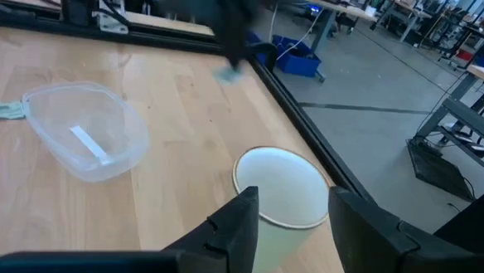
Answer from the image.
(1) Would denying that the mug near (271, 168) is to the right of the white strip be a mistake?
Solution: yes
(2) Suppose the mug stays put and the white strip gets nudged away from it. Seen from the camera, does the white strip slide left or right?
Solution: left
